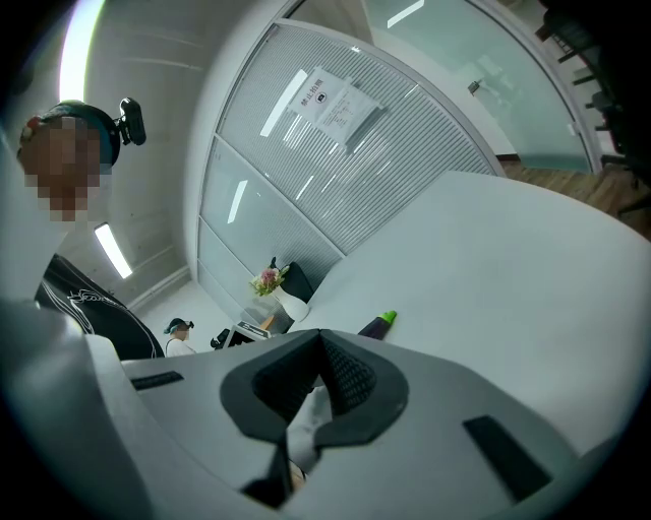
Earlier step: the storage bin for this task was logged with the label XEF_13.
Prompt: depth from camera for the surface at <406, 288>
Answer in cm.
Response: 31.1 cm or so.

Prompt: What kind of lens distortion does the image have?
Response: Strong fisheye distortion

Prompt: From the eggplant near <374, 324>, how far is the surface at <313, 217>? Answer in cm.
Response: I'd say 97.4 cm.

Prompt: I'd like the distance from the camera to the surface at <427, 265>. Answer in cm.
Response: Its depth is about 30.3 cm.

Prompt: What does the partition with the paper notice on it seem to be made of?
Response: Glass

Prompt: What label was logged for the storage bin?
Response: XEF_13

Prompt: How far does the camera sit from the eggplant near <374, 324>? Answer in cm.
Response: About 25.1 cm from the camera.

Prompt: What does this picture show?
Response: A fisheye view from a gripper in an office-like room, with a white table, a glass partition, a vase of flowers and people wearing head-mounted gear.

